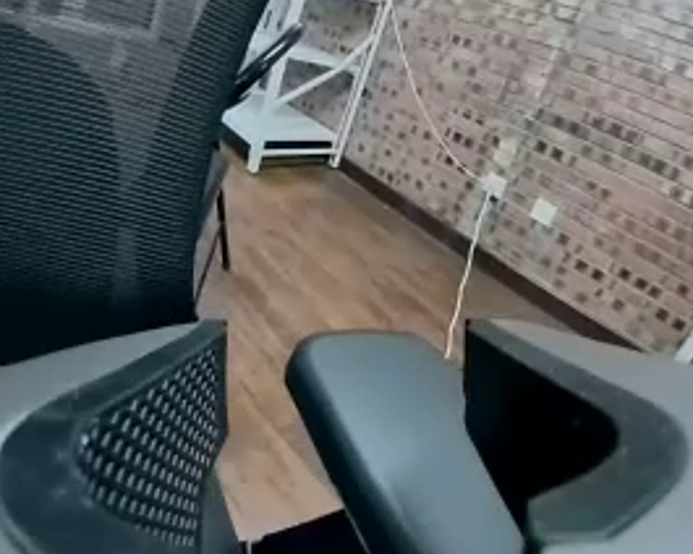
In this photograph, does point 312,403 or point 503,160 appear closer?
point 312,403

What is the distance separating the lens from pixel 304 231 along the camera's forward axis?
1.573m

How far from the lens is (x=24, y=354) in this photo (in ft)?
0.865

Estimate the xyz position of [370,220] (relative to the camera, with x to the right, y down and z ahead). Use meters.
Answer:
(0.110, -0.257, 1.835)

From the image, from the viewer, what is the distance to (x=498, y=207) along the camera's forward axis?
164.1 cm

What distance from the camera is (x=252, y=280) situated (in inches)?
48.91

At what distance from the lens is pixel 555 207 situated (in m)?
1.473

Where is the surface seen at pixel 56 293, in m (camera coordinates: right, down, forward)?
(-0.206, 0.025, 0.256)

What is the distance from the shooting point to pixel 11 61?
0.566 feet

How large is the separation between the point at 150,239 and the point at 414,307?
121.3 cm

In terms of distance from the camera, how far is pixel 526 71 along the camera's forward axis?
4.480 ft

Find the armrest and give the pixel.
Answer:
[404,526]

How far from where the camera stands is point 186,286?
0.984 ft

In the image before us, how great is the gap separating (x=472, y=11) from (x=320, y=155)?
43.73 inches

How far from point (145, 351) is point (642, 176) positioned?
1628mm

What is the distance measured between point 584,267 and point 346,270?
0.937m

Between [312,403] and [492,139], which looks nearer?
[312,403]
